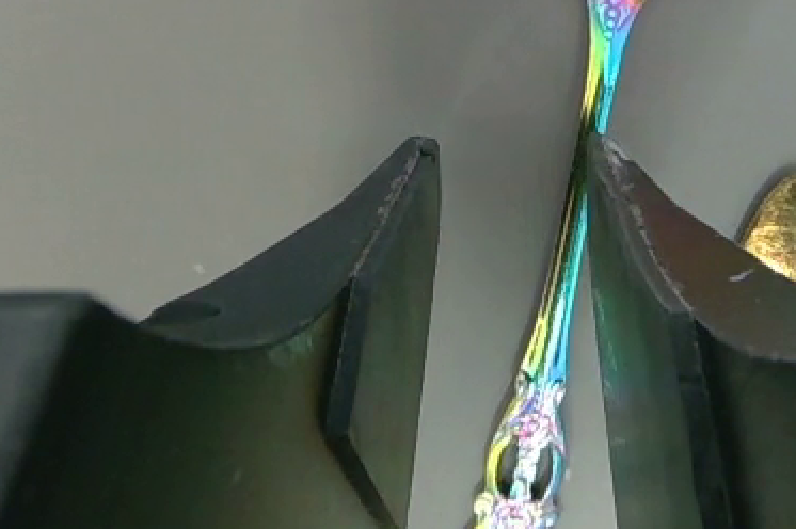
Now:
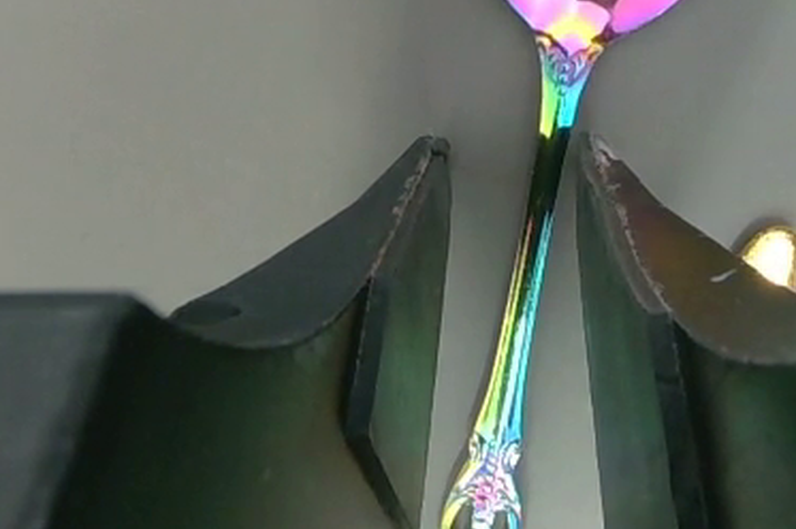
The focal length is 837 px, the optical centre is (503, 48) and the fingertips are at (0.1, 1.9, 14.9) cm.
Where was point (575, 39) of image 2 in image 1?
out of view
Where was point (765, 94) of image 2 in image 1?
[789, 48]
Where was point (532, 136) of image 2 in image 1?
[576, 88]
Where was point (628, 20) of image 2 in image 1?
out of view
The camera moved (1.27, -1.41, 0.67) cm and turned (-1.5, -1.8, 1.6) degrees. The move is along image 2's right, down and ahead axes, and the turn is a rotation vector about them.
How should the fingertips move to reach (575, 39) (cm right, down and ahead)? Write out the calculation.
Same point in image 1: out of view, so can't triangulate
Depth ≈ 13.8 cm
Right of the camera = (x - centre x) · depth / focal length = (575 - 503) · 13.8 / 837 = 1.2 cm
Down from the camera = (y - centre y) · depth / focal length = (39 - 48) · 13.8 / 837 = -0.1 cm
Offset = (right, down, depth) - fingertips = (1.2, -0.1, 13.8) - (0.1, 1.9, 14.9) = (1.1, -2.0, -1.1) cm
Between the fingers? no
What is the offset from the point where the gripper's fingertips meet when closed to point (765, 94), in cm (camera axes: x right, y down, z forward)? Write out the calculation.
Same point in image 1: (789, 48)
Lens distortion: small
Corrected for the turn = (789, 48) rotated by (1.5, 1.8, -1.6) degrees = (818, 18)
Shift in y = 18 - 94 = -76 px
Pixels from centre = 18 - 48 = -30 px
Depth = (focal length · move down - pixels from centre · move ahead) / shift = (837 · (-1.41) - (-30) · 0.67) / (-76) = (-1180.17 - (-20.1)) / (-76) = -1160.07 / (-76) = 15.3 cm
Right of the camera = (x - centre x) · depth / focal length = (765 - 503) · 15.3 / 837 = 4.8 cm
Down from the camera = (y - centre y) · depth / focal length = (94 - 48) · 15.3 / 837 = 0.8 cm
Offset = (right, down, depth) - fingertips = (4.8, 0.8, 15.3) - (0.1, 1.9, 14.9) = (4.7, -1.1, 0.4) cm
Between the fingers? maybe
